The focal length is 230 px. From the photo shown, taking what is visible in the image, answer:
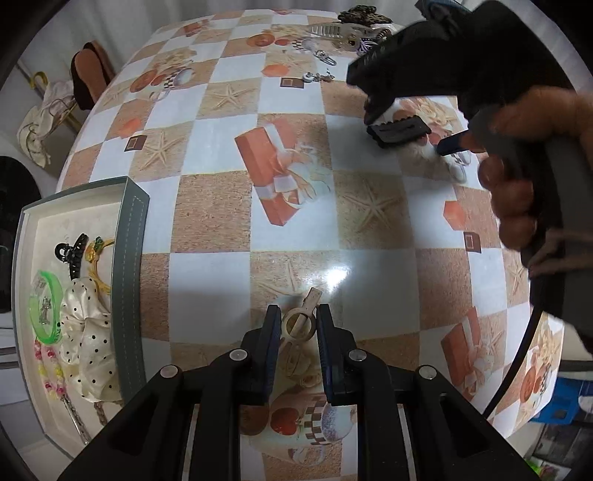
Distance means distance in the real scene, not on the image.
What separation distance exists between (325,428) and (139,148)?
0.302 metres

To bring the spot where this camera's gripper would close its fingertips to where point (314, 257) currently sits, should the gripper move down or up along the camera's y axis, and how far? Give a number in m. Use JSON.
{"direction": "up", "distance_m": 0.031}

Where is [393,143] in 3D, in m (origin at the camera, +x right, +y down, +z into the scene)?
(0.088, -0.102, 0.182)

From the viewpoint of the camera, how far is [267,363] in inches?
2.86

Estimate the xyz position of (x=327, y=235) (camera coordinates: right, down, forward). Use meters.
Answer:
(0.020, -0.013, 0.166)

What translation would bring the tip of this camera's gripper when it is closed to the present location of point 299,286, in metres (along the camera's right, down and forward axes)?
(0.001, -0.012, 0.026)

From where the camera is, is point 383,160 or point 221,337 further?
point 383,160

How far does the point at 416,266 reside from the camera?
6.53 inches

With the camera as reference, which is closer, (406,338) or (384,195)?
(406,338)

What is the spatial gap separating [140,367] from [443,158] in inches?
13.40

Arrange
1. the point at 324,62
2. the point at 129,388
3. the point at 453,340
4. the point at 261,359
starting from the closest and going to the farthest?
the point at 261,359 < the point at 129,388 < the point at 453,340 < the point at 324,62

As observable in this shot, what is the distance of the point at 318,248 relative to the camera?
0.536 ft

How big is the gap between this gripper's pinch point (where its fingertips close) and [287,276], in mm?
34

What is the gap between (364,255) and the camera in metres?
0.165

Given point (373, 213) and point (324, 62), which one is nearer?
point (373, 213)

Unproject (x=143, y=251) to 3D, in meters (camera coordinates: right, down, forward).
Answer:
(-0.125, -0.001, 0.152)

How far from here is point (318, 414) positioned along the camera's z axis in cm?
13.8

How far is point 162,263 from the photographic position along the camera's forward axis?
152mm

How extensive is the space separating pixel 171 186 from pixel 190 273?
0.077 meters

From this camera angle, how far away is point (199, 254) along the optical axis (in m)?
0.156

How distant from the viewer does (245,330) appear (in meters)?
0.148

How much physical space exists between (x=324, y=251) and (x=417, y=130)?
0.164 m

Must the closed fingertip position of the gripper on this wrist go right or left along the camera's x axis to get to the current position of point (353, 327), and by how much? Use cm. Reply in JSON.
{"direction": "right", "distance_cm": 3.9}

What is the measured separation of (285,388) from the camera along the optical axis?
0.141 metres

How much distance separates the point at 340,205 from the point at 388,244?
48 millimetres

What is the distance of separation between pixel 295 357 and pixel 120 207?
16.2 cm

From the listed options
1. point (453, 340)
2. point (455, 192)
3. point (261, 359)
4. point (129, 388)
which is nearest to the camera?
point (261, 359)
